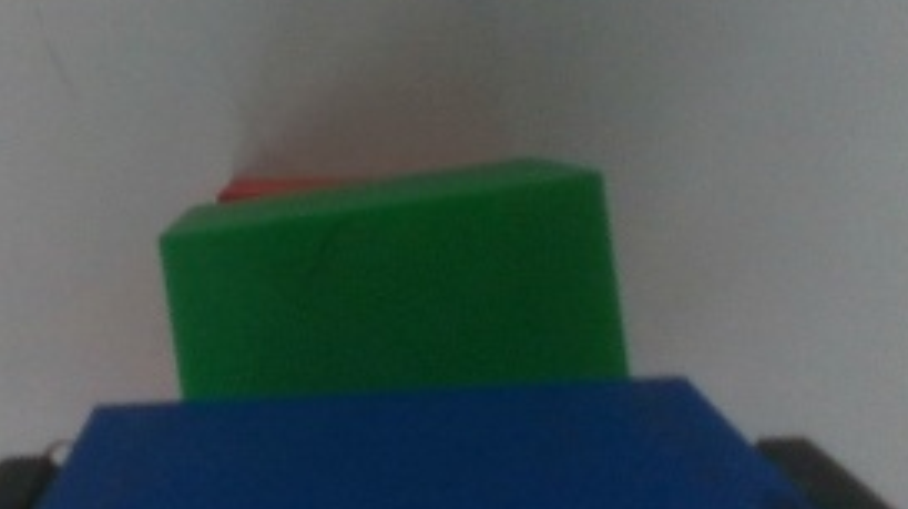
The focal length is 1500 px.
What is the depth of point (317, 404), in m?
0.147
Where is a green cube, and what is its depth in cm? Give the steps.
Pixel: (414, 281)
Edge pixels: (166, 289), (614, 266)
Apparent size = √((614 - 166)² + (289 - 266)²) = 449 px
Real size ≈ 5.1 cm
Distance from the camera = focal length · real size / apparent size = 1500 · 5.1 / 449 = 17.0 cm
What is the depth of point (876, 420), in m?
0.271
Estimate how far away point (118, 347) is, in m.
0.264
